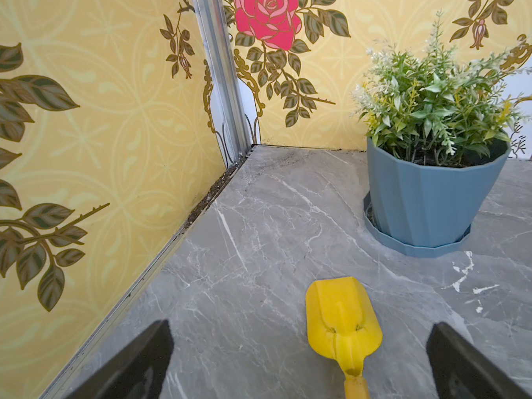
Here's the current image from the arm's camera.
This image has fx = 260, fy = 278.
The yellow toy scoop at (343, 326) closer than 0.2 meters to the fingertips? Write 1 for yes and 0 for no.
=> 1
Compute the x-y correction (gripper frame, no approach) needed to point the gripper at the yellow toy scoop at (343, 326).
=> 0.043 meters right, 0.118 meters down
